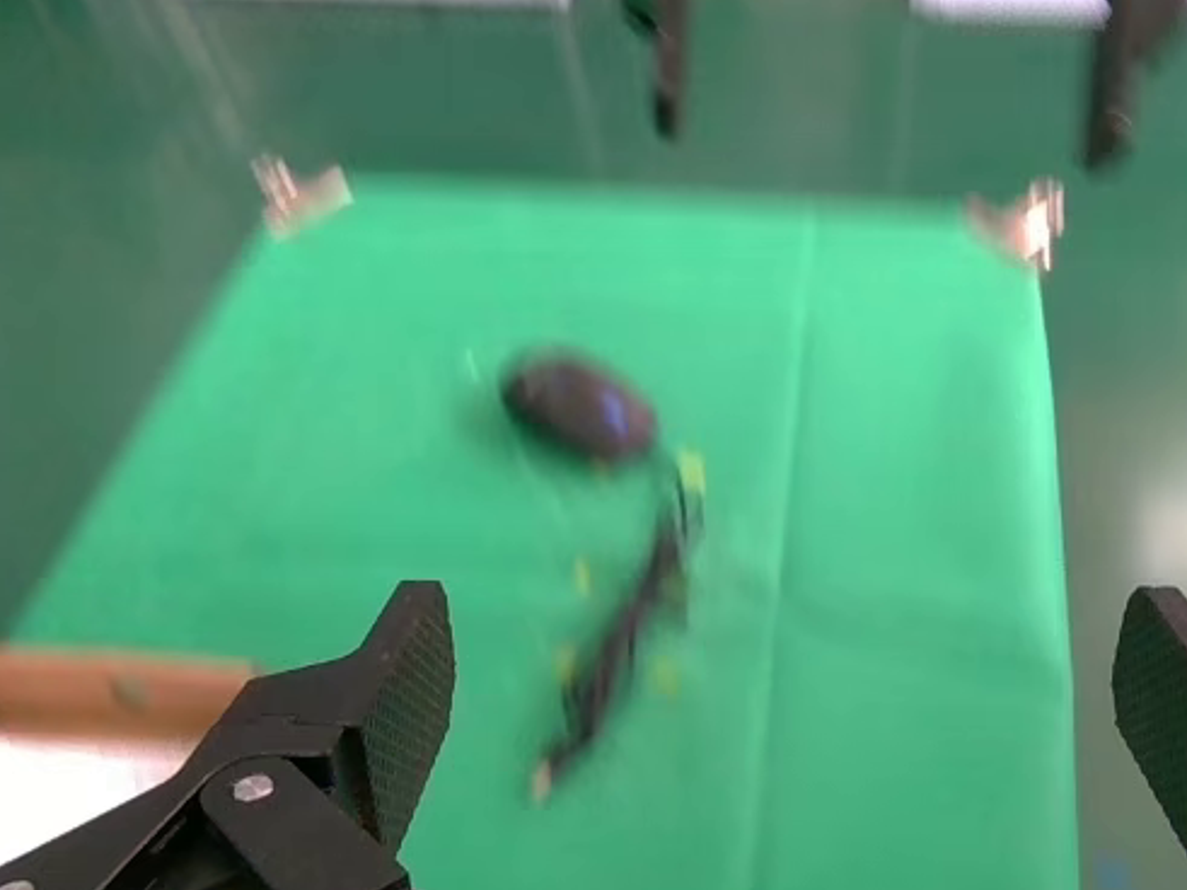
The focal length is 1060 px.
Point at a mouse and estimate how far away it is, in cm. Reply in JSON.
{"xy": [578, 407], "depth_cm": 62.6}
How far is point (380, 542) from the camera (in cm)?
60.1
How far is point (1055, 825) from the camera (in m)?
0.492
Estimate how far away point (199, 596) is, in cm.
58.2
